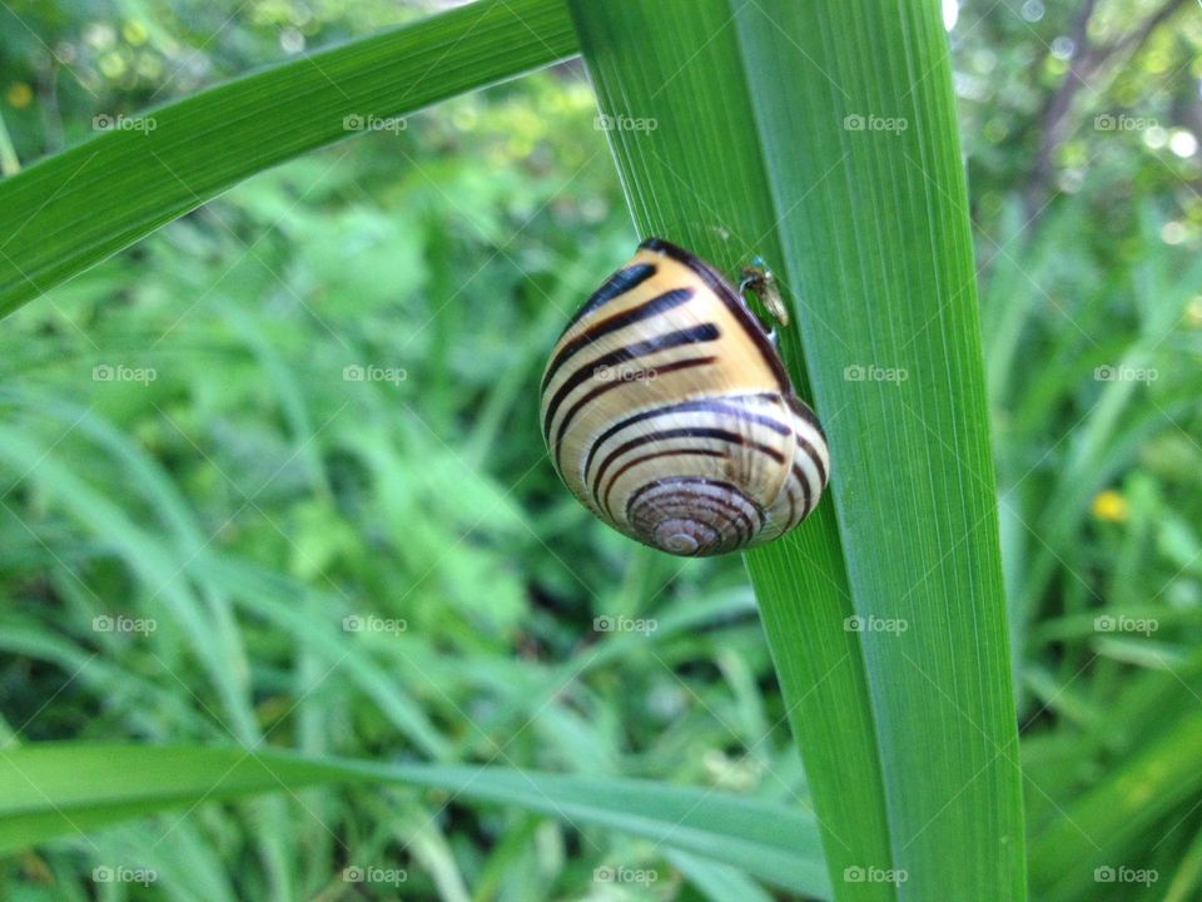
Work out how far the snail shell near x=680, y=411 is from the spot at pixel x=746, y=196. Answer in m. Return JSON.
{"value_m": 0.015}
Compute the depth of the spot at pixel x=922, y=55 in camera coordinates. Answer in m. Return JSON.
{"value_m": 0.058}
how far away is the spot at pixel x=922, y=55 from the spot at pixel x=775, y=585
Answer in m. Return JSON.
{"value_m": 0.037}
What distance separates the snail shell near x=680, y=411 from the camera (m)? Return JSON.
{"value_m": 0.075}
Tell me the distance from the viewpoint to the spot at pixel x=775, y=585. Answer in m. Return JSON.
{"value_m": 0.079}
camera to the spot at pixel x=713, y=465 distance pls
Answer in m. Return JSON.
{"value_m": 0.076}
